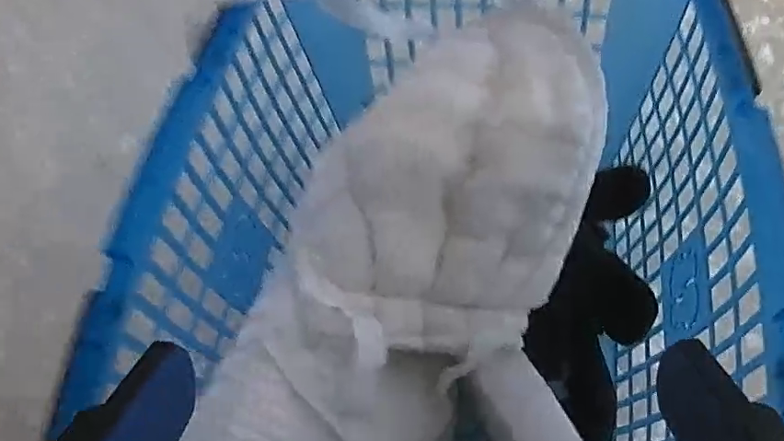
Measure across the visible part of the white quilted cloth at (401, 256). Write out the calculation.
Actual size ≈ 8.2 cm
Opposite edges: (298, 206), (526, 317)
Size in the image = √((526 - 298)² + (317 - 206)²) = 254 px
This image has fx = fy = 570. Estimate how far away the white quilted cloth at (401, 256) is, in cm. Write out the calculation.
Distance = focal length · actual size / size in the image = 570 · 8.2 / 254 = 18.4 cm
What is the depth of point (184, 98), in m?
0.160
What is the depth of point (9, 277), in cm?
26.5
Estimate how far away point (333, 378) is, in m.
0.156
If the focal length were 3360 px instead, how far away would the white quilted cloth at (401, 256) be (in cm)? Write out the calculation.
Distance = focal length · actual size / size in the image = 3360 · 8.2 / 254 = 108.5 cm
